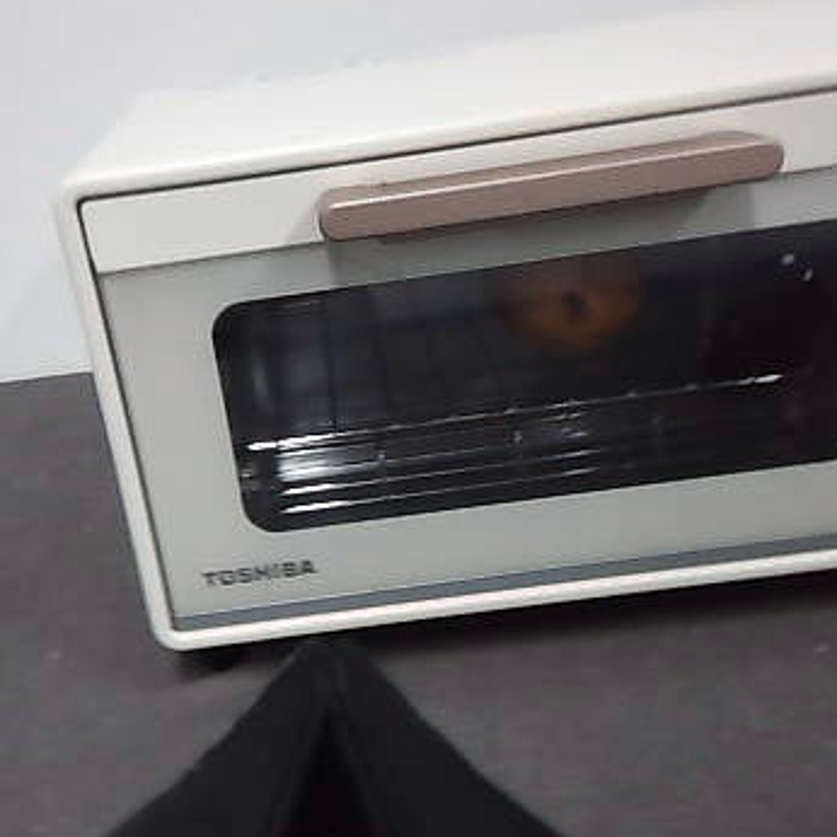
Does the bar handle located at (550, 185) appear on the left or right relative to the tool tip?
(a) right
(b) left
(a)
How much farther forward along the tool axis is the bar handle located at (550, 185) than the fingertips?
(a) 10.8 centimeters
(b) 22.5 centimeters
(b)
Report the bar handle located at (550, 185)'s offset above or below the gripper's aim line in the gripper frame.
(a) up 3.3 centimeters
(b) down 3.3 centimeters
(a)
